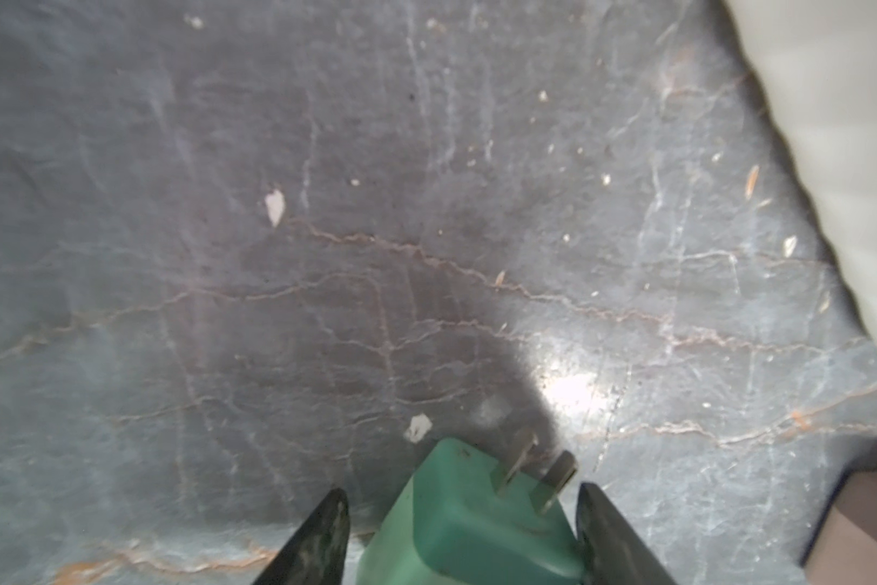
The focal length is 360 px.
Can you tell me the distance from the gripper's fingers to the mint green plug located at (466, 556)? Distance is 2.2 centimetres.
